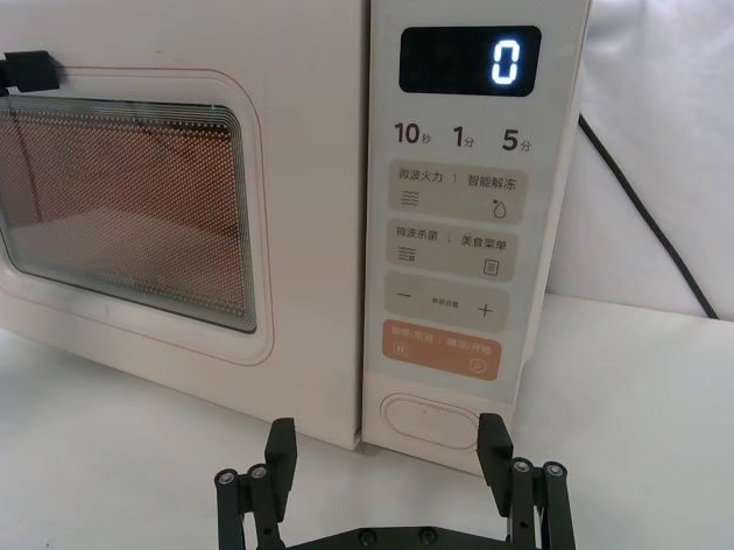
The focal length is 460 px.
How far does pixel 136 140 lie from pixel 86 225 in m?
0.082

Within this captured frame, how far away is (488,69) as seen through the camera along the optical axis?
0.173m

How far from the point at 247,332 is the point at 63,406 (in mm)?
154

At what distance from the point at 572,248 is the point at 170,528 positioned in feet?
1.413

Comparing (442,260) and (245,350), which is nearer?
(442,260)

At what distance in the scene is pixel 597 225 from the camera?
0.460m

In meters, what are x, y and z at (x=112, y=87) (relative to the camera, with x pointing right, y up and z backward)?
(-0.135, 0.099, -0.241)

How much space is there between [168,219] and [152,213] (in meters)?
0.012

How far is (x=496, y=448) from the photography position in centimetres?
15.6

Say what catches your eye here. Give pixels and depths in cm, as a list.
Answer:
- button (427, 418): 24.7 cm
- control panel (453, 228): 20.1 cm

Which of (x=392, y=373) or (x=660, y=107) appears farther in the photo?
(x=660, y=107)

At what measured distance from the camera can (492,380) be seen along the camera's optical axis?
8.78 inches

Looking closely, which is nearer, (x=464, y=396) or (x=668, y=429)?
(x=464, y=396)

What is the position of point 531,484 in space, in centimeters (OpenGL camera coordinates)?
(5.2, -6.5, -14.2)

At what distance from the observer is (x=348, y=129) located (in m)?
0.202

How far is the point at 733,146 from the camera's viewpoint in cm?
38.5

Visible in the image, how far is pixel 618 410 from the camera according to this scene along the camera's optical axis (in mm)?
325

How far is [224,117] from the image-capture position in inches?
8.85
